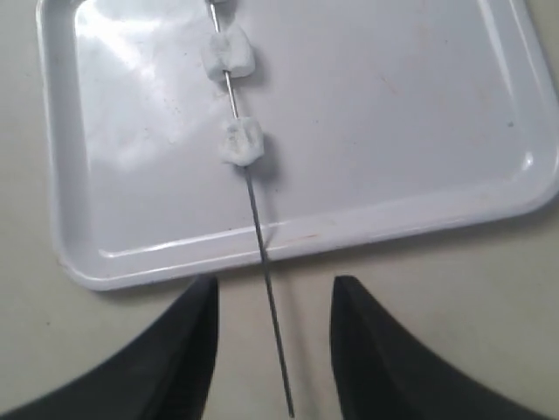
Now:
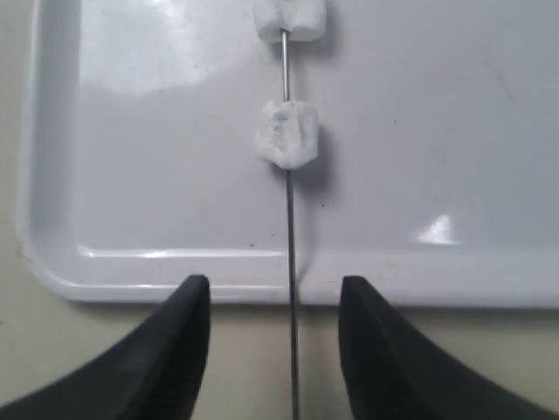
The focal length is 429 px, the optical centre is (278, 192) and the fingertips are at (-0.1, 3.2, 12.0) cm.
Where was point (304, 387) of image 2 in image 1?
[282, 324]
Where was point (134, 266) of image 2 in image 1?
[143, 257]
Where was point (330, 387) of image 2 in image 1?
[302, 321]
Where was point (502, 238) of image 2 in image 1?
[407, 187]
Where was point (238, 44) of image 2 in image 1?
[196, 86]
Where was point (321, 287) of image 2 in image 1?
[284, 245]
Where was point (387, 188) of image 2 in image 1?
[320, 169]
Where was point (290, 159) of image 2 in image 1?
[244, 157]
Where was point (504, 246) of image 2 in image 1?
[409, 192]
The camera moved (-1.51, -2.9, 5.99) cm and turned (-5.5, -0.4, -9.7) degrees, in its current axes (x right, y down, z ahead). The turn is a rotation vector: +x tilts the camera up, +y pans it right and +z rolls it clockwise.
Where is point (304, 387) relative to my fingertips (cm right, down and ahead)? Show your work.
In image 1: (282, 324)
Lens distortion: small
With the camera's turn undone = (282, 324) rotated by (5.5, 0.4, 9.7) degrees = (267, 279)
Shift in y = 279 - 387 = -108 px
Pixels from centre = 279 - 192 = 87 px
Depth = (focal length · move down - pixels from centre · move ahead) / shift = (429 · (-2.9) - 87 · 5.99) / (-108) = (-1244.1 - 521.13) / (-108) = -1765.23 / (-108) = 16.3 cm
Right of the camera = (x - centre x) · depth / focal length = (304 - 278) · 16.3 / 429 = 1.0 cm
Down from the camera = (y - centre y) · depth / focal length = (387 - 192) · 16.3 / 429 = 7.4 cm
From the fingertips = (right, down, depth) - fingertips = (1.0, 7.4, 16.3) - (-0.1, 3.2, 12.0) = (1.1, 4.2, 4.3) cm
Is that point where the fingertips would close? no
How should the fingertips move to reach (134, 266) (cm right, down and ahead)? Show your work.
In image 1: (143, 257)
Lens distortion: small
With the camera's turn undone = (143, 257) rotated by (5.5, 0.4, 9.7) degrees = (142, 192)
Shift in y = 192 - 266 = -74 px
Pixels from centre = 192 - 192 = 0 px
Depth = (focal length · move down - pixels from centre · move ahead) / shift = (429 · (-2.9) - 0 · 5.99) / (-74) = (-1244.1 - 0) / (-74) = -1244.1 / (-74) = 16.8 cm
Right of the camera = (x - centre x) · depth / focal length = (134 - 278) · 16.8 / 429 = -5.6 cm
Down from the camera = (y - centre y) · depth / focal length = (266 - 192) · 16.8 / 429 = 2.9 cm
From the fingertips = (right, down, depth) - fingertips = (-5.6, 2.9, 16.8) - (-0.1, 3.2, 12.0) = (-5.5, -0.3, 4.8) cm
Is that point where the fingertips would close? no
